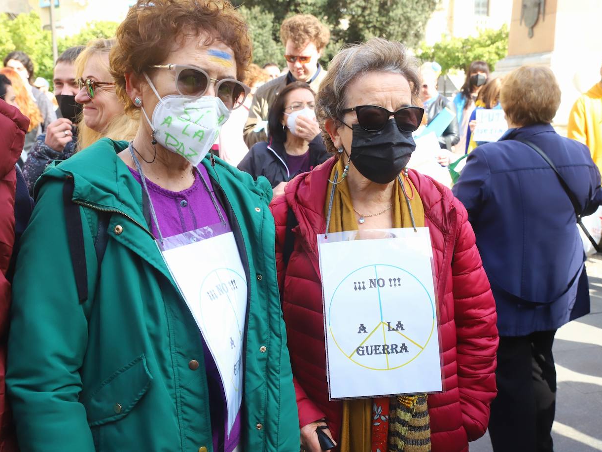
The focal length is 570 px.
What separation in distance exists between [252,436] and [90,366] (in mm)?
559

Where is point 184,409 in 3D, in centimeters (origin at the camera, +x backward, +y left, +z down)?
(-154, 32, 50)

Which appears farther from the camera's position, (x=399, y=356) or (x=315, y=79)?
(x=315, y=79)

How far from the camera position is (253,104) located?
537 cm

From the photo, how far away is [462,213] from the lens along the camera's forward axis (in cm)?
225

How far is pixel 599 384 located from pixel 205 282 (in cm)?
394

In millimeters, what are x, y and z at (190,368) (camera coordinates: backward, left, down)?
(-1549, 300, 386)

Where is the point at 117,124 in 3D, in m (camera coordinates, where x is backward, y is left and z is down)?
(-2.59, 0.84, -0.46)

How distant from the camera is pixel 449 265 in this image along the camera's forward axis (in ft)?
7.09

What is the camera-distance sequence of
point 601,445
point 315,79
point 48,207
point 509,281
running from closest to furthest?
1. point 48,207
2. point 509,281
3. point 601,445
4. point 315,79

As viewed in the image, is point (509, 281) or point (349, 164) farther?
point (509, 281)

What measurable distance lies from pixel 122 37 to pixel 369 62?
0.91 metres

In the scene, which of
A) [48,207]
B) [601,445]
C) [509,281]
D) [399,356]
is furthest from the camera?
[601,445]

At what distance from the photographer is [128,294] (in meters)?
1.44

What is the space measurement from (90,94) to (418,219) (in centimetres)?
169

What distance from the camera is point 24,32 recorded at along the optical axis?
92.6 feet

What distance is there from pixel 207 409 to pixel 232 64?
1.05m

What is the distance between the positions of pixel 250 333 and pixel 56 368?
1.90 feet

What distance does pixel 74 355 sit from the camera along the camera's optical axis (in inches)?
54.6

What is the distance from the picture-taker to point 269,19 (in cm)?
2721

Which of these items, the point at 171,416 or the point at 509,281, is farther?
the point at 509,281

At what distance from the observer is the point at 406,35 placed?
31.0 meters

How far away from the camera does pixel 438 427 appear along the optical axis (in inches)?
83.4
